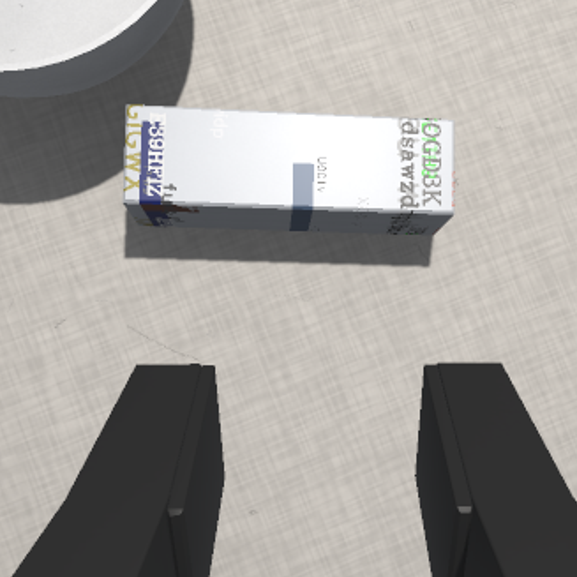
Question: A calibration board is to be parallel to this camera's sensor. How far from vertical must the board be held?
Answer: about 81°

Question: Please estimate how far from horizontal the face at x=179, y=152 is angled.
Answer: about 0°

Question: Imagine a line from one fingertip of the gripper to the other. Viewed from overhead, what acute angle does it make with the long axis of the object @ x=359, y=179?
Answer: about 1°

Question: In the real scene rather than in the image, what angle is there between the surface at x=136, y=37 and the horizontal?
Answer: about 85°

